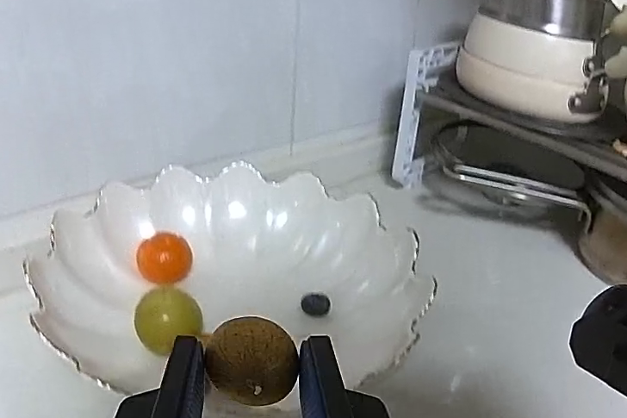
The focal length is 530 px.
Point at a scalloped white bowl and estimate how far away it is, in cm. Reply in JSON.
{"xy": [395, 252], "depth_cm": 39.8}
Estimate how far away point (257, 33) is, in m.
0.484
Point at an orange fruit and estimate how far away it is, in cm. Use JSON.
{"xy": [164, 258], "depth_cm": 42.4}
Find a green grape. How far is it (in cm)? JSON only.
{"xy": [167, 318], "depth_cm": 34.7}
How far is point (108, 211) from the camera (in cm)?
43.9
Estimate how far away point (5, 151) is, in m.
0.395
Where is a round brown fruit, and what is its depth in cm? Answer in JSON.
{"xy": [251, 361], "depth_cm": 12.0}
